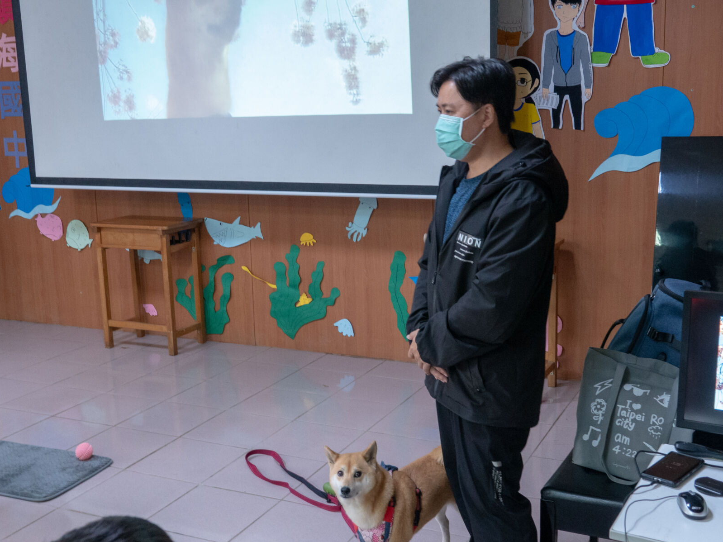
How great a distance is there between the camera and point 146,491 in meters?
2.96

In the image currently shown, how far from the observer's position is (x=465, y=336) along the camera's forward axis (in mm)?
1892

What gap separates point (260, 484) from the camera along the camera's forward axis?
2.99 meters

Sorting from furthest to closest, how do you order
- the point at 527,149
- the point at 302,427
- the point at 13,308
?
the point at 13,308
the point at 302,427
the point at 527,149

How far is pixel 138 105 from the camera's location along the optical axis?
456 centimetres

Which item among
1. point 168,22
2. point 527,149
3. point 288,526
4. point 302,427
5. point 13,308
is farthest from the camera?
point 13,308

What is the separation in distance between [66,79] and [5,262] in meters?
1.51

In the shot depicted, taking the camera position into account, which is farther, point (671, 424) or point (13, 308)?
point (13, 308)

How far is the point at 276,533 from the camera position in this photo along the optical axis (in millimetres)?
2647

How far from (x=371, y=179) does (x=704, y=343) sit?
2471 millimetres

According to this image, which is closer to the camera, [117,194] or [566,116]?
[566,116]

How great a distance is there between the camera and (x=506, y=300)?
5.95ft

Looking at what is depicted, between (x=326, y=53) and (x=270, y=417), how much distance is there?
6.17ft

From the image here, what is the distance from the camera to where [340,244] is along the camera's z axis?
14.4ft

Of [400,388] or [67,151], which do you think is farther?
[67,151]

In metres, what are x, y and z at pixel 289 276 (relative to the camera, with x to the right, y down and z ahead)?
(-0.43, 0.03, 4.57)

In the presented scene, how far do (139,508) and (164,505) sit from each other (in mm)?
93

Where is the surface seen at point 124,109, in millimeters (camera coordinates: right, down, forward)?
(-1433, -976, 4610)

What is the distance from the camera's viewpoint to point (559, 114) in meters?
3.74

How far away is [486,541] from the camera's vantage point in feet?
6.47

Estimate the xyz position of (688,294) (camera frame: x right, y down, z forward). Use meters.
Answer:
(0.72, 0.05, 1.70)

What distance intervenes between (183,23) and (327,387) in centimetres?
219

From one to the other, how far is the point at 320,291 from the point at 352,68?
4.29ft
